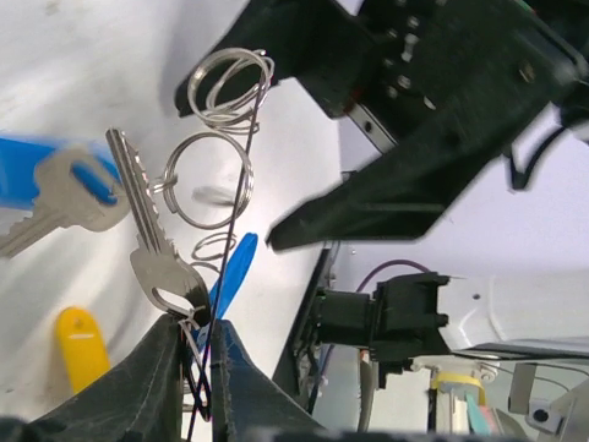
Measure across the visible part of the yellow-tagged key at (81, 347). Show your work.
Real span: about 1.8 cm
Edge pixels: (62, 353), (102, 341)
Span in the image = sqrt((102 - 62)^2 + (353 - 341)^2) = 42 px
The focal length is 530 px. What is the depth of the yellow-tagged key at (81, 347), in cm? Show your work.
Distance = focal length * real span / span in the image = 530 * 1.8 / 42 = 22.7 cm
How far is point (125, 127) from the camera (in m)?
0.243
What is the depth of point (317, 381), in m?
0.640
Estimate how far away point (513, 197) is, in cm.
75.9
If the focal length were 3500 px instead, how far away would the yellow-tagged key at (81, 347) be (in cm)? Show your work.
Distance = focal length * real span / span in the image = 3500 * 1.8 / 42 = 150.0 cm
